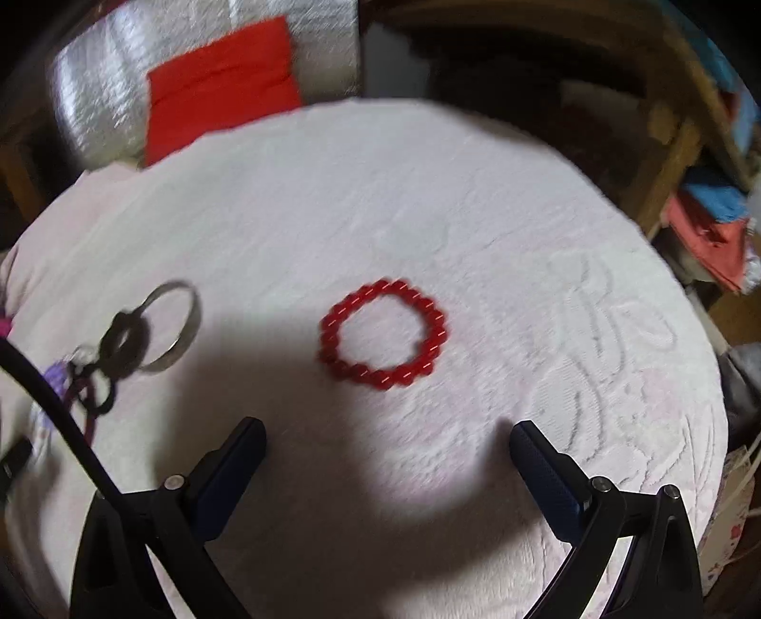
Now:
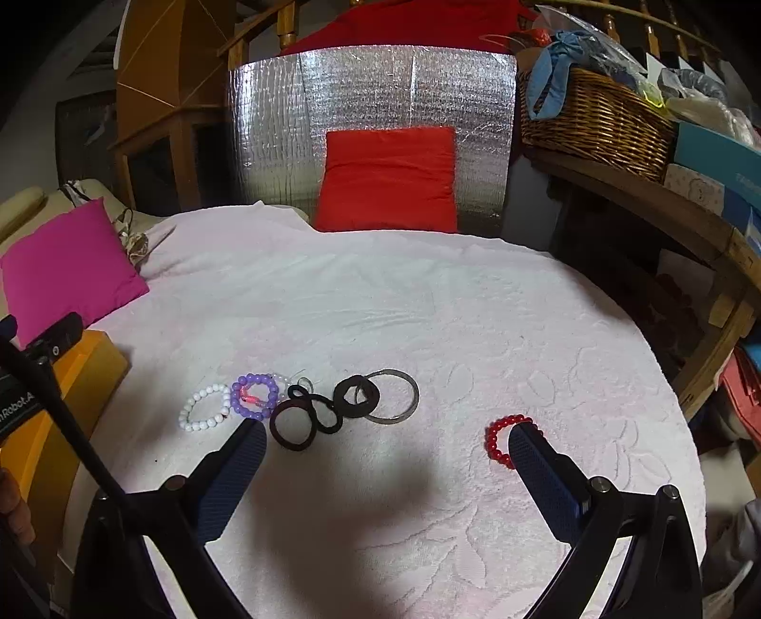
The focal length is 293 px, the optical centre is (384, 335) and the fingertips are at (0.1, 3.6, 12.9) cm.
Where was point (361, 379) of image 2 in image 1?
[129, 317]
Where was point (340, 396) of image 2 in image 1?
[106, 354]
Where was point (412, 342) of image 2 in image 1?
[203, 234]
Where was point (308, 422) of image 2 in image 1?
[83, 412]
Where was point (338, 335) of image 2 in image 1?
[121, 272]
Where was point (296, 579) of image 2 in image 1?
out of view
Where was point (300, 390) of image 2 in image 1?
[78, 368]
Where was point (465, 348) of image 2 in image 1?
[281, 211]
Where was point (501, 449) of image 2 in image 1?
[349, 357]
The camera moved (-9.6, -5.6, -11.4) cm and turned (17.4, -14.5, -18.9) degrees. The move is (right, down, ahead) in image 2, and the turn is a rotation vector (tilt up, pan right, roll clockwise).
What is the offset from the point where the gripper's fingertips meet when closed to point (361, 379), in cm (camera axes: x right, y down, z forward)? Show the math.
Same point in image 1: (129, 317)
Lens distortion: too large to triangulate
Estimated depth: about 28.6 cm
Right of the camera = (x - centre x) * depth / focal length = (361 - 384) * 28.6 / 293 = -2.2 cm
Down from the camera = (y - centre y) * depth / focal length = (379 - 335) * 28.6 / 293 = 4.3 cm
From the fingertips = (right, down, depth) - fingertips = (-2.2, 4.3, 28.6) - (0.1, 3.6, 12.9) = (-2.3, 0.7, 15.7) cm
Between the fingers? no
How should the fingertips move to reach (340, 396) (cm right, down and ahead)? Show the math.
Same point in image 1: (106, 354)
Lens distortion: too large to triangulate
Estimated depth: about 27.4 cm
Right of the camera: about -4.3 cm
Down from the camera: about 5.9 cm
From the fingertips = (right, down, depth) - fingertips = (-4.3, 5.9, 27.4) - (0.1, 3.6, 12.9) = (-4.4, 2.3, 14.5) cm
Between the fingers? no
